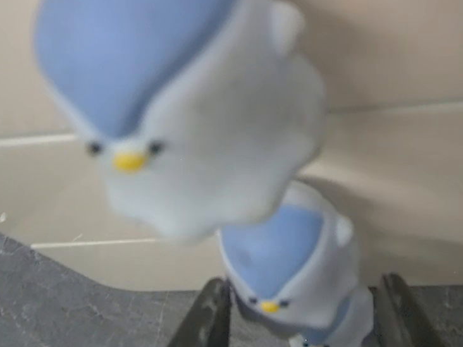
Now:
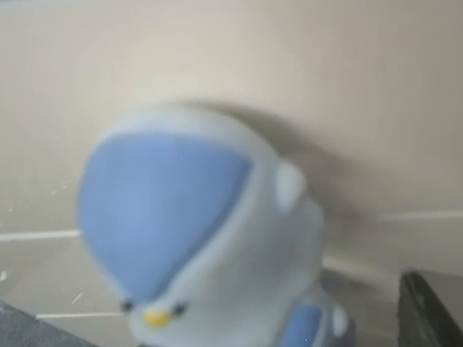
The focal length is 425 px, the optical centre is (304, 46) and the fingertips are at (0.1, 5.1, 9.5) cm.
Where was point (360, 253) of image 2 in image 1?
[367, 159]
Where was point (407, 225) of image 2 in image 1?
[417, 118]
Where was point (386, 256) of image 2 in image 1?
[393, 164]
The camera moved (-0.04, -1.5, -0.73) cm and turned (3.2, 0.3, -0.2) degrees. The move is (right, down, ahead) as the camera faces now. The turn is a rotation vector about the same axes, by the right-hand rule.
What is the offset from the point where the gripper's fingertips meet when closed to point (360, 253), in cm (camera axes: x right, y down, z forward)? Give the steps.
Same point in image 1: (367, 159)
Lens distortion: small, but non-square pixels can throw off triangulation
Depth by eye ≈ 8.4 cm
Right of the camera ≈ 1.1 cm
Down from the camera ≈ 3.8 cm
Offset = (right, down, depth) - fingertips = (1.1, 3.8, 8.4) - (0.1, 5.1, 9.5) = (1.0, -1.3, -1.1) cm
Would the fingertips close on that exact spot? maybe
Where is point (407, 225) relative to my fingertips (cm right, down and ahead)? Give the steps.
Same point in image 1: (417, 118)
Lens distortion: small, but non-square pixels can throw off triangulation
Depth by eye ≈ 7.5 cm
Right of the camera ≈ 1.8 cm
Down from the camera ≈ 3.0 cm
Offset = (right, down, depth) - fingertips = (1.8, 3.0, 7.5) - (0.1, 5.1, 9.5) = (1.7, -2.1, -2.0) cm
Would the fingertips close on that exact spot? no
